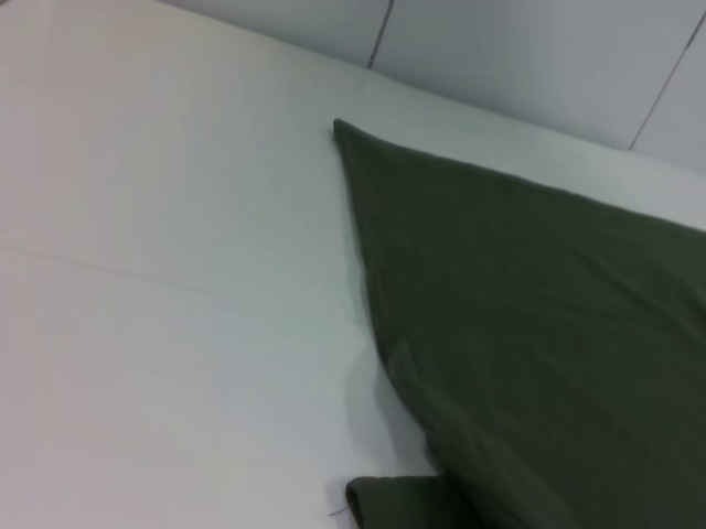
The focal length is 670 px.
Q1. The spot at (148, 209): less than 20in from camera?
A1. yes

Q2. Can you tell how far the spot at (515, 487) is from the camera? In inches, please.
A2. 11.3

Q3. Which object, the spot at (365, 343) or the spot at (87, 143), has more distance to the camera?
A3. spot at (87, 143)

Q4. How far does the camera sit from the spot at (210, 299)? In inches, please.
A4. 13.2

